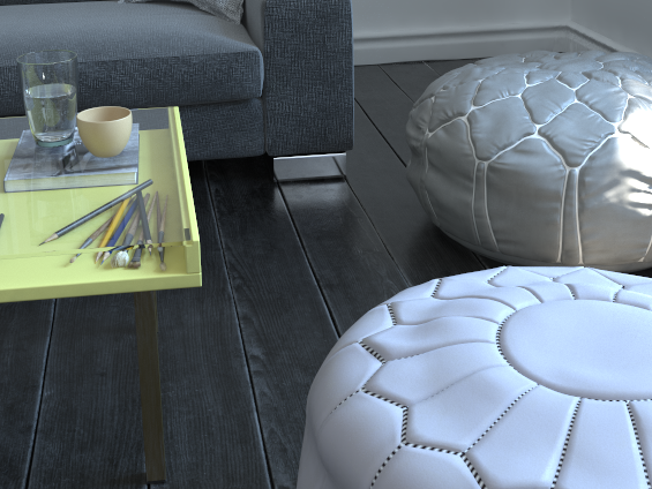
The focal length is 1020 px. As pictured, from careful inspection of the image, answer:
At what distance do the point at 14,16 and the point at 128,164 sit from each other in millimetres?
8443

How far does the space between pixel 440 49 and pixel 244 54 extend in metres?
1.46

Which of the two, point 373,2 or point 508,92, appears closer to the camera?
point 508,92

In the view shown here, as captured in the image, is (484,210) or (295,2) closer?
(484,210)

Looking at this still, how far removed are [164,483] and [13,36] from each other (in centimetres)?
135

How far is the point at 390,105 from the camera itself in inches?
126

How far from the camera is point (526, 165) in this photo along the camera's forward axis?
1962 mm

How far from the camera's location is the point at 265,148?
2531 mm

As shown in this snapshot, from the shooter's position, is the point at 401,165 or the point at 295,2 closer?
the point at 295,2

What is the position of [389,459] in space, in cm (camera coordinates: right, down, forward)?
(6, 19, 99)

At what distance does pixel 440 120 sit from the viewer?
2.11 meters

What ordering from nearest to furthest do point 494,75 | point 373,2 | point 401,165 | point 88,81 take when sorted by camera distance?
point 494,75, point 88,81, point 401,165, point 373,2

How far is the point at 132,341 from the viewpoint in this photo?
1863 millimetres

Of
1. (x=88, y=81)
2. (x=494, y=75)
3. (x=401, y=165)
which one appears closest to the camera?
(x=494, y=75)

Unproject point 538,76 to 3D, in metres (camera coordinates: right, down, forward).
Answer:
(0.43, -0.34, 2.09)

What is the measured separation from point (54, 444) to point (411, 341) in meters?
0.71

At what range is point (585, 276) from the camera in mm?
1310

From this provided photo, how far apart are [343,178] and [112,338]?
92cm

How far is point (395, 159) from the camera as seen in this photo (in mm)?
2738

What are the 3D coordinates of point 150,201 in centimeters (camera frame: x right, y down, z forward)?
(-190, -46, 1103)

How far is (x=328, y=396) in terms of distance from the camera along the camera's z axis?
1.10 meters

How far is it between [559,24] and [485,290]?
2.72m

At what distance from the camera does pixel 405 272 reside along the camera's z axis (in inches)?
83.4
